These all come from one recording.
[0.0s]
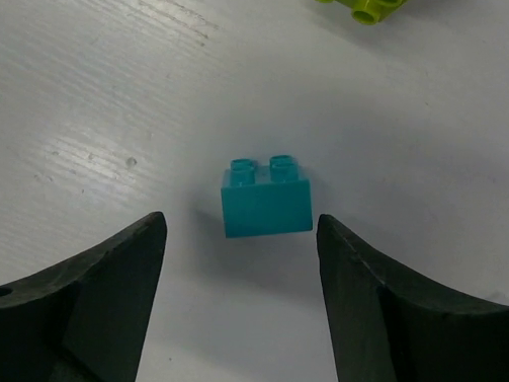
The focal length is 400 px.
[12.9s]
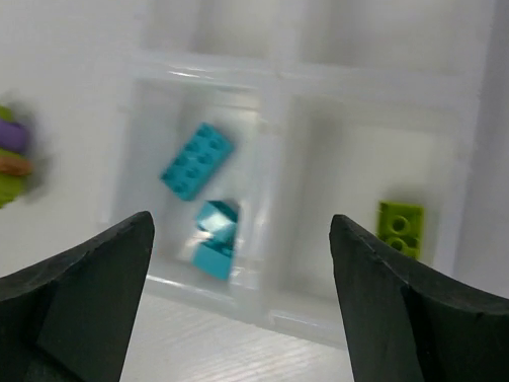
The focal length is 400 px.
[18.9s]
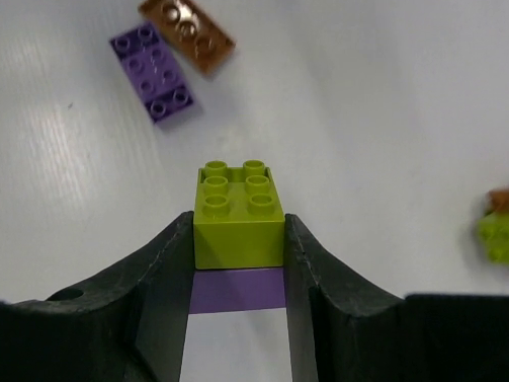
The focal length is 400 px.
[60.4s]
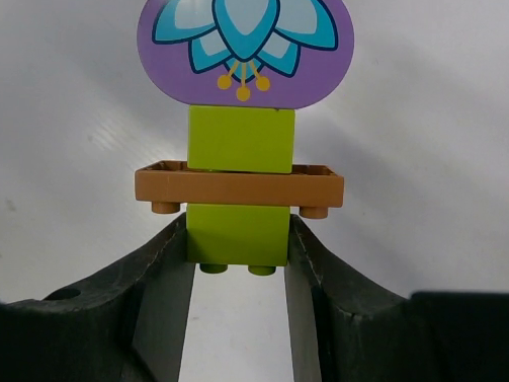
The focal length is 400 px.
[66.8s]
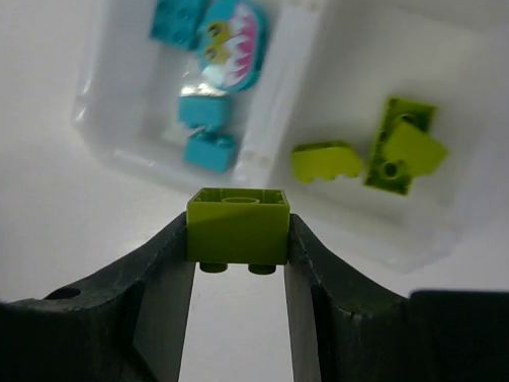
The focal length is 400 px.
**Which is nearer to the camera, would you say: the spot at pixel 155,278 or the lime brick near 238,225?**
the spot at pixel 155,278

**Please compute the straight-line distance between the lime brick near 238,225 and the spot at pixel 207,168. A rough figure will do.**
165 mm

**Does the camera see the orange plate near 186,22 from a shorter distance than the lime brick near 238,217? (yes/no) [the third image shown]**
no

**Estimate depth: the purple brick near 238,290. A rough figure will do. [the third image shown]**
143 mm

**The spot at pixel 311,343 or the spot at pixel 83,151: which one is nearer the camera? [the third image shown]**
the spot at pixel 311,343

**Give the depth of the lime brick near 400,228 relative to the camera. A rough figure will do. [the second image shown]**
284 mm

